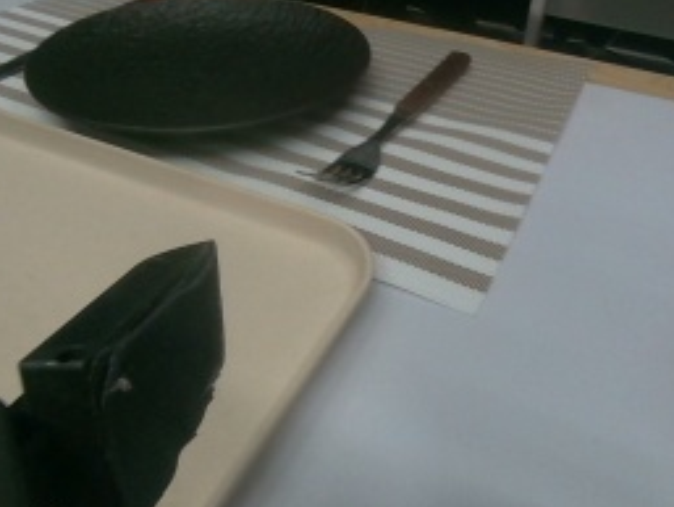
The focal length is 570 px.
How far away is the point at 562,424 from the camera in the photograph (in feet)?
0.621

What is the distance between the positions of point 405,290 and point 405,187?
76 millimetres

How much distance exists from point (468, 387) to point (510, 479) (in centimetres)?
3.6

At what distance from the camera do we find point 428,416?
193mm

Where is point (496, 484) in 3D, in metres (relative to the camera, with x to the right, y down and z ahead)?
(0.050, 0.072, 0.175)

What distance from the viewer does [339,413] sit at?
0.196m

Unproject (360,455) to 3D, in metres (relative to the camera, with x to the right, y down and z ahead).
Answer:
(0.008, 0.065, 0.184)

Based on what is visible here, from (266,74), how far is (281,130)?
0.059m

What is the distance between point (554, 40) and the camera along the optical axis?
197.8cm

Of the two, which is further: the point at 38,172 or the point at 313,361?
the point at 38,172

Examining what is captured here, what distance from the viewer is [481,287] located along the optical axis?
23.9 cm

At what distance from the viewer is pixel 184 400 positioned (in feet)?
0.270

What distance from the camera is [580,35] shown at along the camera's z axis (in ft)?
6.254

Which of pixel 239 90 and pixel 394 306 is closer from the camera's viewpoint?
pixel 394 306

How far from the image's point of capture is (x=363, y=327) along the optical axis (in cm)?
22.4

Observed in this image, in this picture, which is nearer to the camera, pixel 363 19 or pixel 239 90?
pixel 239 90

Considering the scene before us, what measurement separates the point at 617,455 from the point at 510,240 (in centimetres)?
11.0
